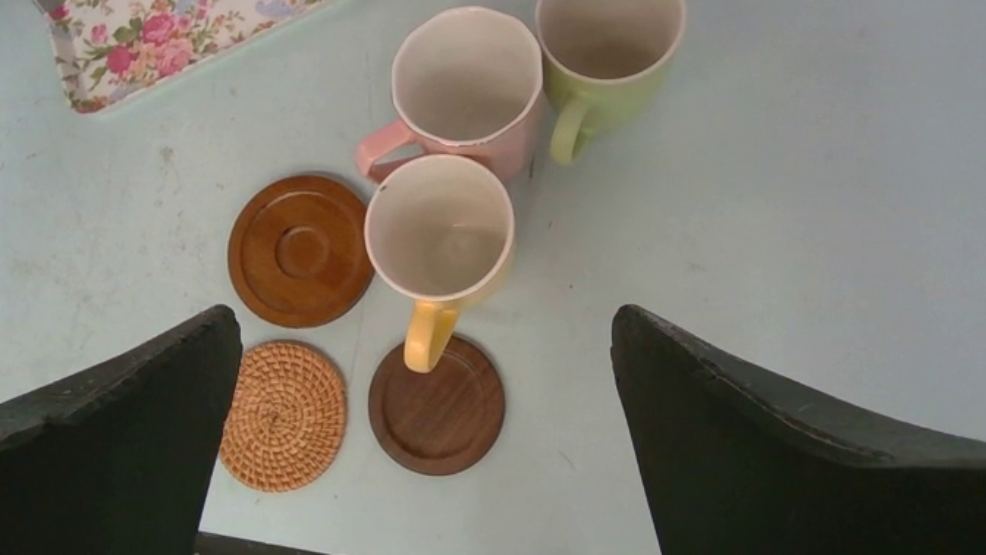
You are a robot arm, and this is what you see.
Hauling the yellow mug at pixel (439, 226) over to the green mug at pixel (612, 9), which side of the yellow mug at pixel (439, 226) is the leading side, right or left?
A: right
B: left
A: right
If a box is put right beside the green mug at pixel (612, 9) on its right-hand side in the picture, is it horizontally closer to the yellow mug at pixel (439, 226) than the green mug at pixel (612, 9) is?
A: no
B: yes
A: no
